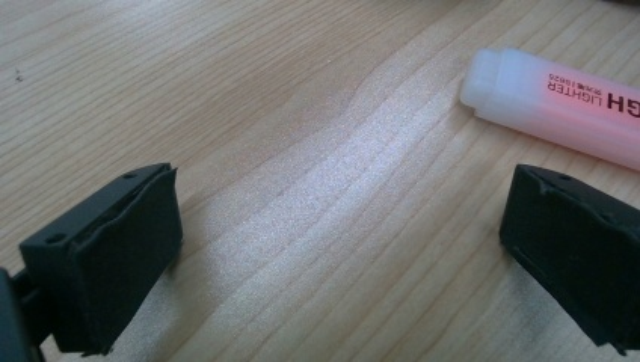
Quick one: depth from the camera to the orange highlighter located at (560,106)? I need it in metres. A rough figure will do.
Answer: 0.10 metres
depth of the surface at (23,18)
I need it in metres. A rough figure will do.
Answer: 0.13 metres
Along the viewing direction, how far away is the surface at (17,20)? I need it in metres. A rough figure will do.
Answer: 0.13 metres
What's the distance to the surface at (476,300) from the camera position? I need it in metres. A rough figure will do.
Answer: 0.09 metres
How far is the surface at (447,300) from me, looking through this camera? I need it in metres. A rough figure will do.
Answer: 0.09 metres
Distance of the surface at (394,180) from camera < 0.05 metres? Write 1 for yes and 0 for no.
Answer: 0
